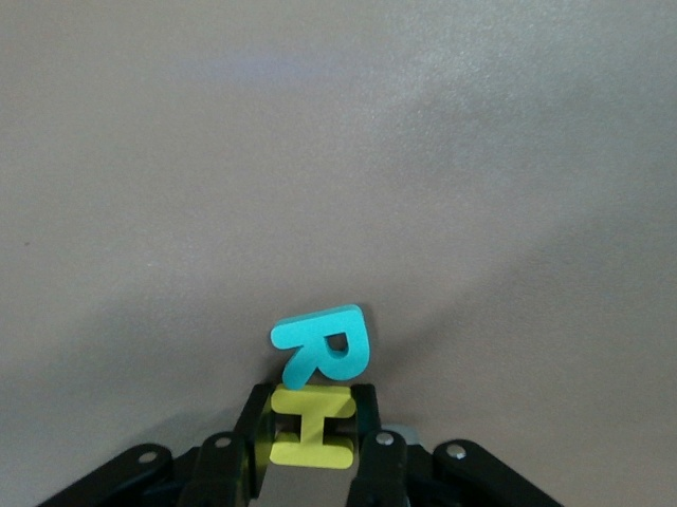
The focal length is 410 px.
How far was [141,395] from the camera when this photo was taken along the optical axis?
6.44 inches

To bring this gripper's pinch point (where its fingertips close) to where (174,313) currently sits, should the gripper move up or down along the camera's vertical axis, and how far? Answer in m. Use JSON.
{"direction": "up", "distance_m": 0.037}

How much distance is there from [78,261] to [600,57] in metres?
0.206

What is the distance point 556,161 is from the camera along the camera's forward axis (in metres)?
0.145

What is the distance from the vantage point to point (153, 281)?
0.158 metres

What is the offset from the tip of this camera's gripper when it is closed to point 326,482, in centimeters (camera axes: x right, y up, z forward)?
(0.5, -3.2, 0.0)

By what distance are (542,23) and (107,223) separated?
0.174m

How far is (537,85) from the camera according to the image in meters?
0.143

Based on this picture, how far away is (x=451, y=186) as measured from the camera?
0.148 metres

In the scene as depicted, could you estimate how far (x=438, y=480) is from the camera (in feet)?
0.346

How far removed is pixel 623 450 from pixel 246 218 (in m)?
0.170

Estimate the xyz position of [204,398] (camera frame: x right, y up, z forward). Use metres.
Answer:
(-0.054, -0.057, 0.163)

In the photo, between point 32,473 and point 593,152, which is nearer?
point 593,152

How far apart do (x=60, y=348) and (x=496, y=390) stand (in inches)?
6.81

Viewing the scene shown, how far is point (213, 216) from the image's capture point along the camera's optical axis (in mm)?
154

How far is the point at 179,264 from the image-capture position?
0.157 m

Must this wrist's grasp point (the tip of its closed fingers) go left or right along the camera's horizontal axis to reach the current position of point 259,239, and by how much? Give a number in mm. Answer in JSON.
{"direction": "left", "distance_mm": 20}

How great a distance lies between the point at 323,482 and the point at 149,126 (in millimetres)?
154

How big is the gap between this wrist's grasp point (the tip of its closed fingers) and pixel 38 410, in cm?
11.3

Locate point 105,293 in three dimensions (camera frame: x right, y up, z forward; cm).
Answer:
(-9.2, -1.5, 15.9)

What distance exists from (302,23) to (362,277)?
0.307ft

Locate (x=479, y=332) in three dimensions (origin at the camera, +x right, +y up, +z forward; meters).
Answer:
(0.052, -0.029, 0.154)

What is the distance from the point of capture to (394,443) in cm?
11.4

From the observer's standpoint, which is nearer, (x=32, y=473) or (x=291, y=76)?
(x=291, y=76)
